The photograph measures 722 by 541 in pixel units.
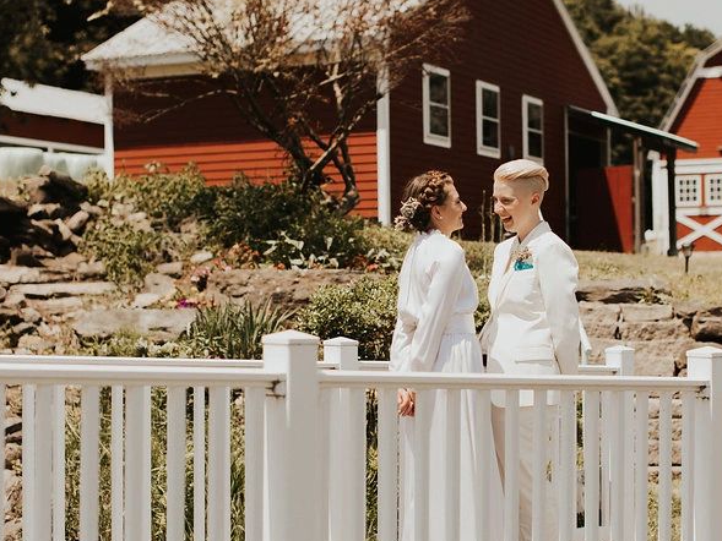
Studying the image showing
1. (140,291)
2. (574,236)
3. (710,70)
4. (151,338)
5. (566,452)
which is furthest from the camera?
(710,70)

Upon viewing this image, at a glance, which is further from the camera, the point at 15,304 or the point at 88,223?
the point at 88,223

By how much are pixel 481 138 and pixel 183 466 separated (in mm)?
19443

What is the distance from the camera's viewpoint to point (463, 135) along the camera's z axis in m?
22.0

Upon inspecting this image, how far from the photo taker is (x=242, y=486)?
7.44 metres

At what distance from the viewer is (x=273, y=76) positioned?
1793cm

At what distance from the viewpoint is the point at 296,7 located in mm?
17121

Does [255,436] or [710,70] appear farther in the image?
[710,70]

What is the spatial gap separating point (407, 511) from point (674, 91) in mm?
49528

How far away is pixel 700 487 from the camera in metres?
4.59

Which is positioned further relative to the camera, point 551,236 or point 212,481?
point 551,236

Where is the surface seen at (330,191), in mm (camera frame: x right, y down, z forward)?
(-462, -1200, 20213)

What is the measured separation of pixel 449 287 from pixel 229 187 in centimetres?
1301

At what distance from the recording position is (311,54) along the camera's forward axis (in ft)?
59.9

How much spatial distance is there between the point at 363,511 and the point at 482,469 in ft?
1.46

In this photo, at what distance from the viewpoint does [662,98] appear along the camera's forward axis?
170ft

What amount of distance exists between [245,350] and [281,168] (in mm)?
8971

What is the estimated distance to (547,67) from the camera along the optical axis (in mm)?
25056

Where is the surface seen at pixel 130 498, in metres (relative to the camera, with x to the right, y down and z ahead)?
(-0.59, 0.59, 3.45)

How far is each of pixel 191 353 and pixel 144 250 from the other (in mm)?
4363

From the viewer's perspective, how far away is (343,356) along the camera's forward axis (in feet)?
18.3

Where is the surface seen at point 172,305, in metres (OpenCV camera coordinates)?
(-1.82, 0.34, 12.97)

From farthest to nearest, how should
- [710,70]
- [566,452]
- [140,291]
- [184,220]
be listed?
[710,70] → [184,220] → [140,291] → [566,452]
